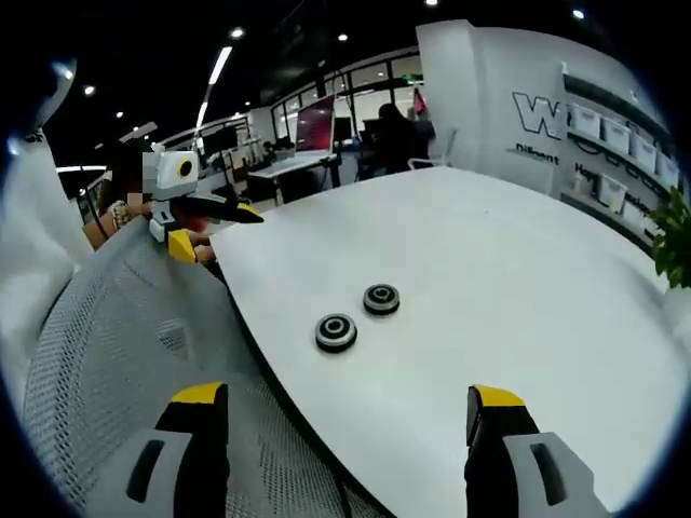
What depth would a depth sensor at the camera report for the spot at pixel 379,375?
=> Roughly 19.7 centimeters from the viewpoint.
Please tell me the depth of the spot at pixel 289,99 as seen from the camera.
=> About 383.7 centimeters.
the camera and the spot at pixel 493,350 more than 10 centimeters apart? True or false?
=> true
